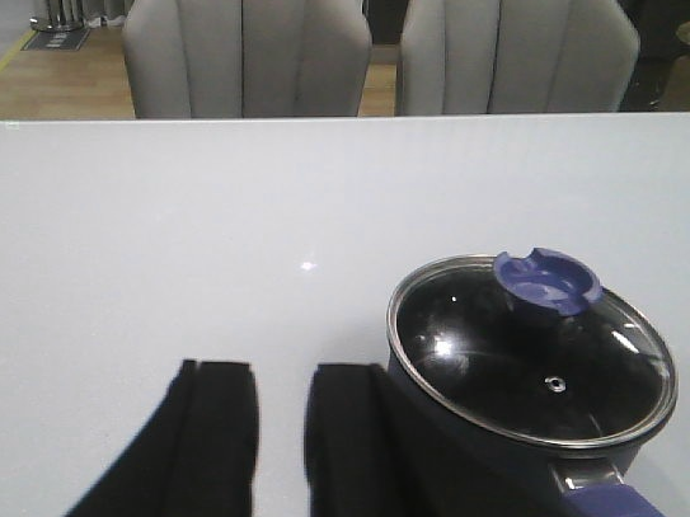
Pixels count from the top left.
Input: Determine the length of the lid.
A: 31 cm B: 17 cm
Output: B
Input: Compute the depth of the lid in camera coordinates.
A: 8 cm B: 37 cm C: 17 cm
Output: B
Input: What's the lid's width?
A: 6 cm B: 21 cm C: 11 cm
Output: C
